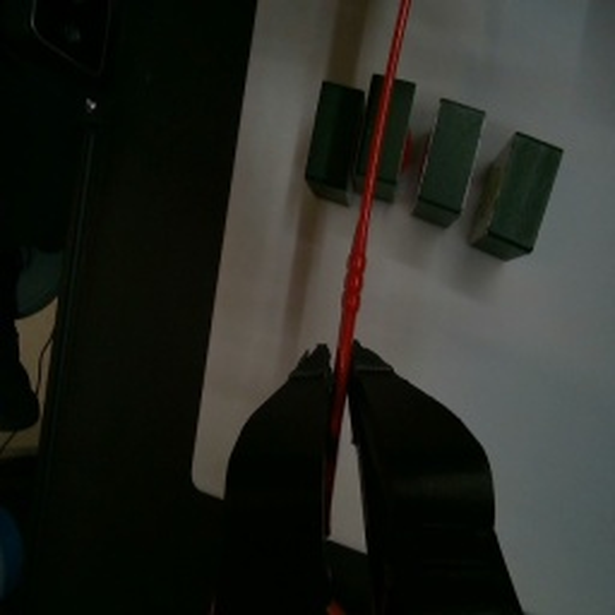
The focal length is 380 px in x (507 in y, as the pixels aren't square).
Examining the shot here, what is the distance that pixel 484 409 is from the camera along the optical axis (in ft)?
0.654

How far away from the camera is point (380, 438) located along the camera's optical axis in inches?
3.10

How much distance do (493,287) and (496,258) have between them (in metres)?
0.011

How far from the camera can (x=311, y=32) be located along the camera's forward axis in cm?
21.3

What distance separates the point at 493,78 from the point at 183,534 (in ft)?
0.866

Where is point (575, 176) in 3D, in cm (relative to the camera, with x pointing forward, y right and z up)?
(19.1, 13.6, 5.1)

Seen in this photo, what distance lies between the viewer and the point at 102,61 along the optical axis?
22.7 centimetres

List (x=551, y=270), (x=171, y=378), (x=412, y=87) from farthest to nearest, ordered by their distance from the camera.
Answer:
(x=171, y=378) > (x=551, y=270) > (x=412, y=87)

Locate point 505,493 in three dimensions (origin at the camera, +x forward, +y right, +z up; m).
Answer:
(0.198, 0.104, -0.074)

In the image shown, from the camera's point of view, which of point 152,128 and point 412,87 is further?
point 152,128

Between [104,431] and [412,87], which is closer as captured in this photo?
[412,87]

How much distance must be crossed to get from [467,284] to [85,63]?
0.788 ft

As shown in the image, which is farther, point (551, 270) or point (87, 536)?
point (87, 536)

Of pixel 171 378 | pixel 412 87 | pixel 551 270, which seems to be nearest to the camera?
pixel 412 87

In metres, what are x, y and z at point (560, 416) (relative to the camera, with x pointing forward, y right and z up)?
(0.193, 0.130, -0.042)

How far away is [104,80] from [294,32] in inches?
4.81

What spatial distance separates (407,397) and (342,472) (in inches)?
5.22

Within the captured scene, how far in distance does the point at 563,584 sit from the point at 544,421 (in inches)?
2.53

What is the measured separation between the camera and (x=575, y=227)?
191mm

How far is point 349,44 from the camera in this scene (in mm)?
209

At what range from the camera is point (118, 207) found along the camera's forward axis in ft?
0.769

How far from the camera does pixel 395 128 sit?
16.9 cm

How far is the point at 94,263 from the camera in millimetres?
237
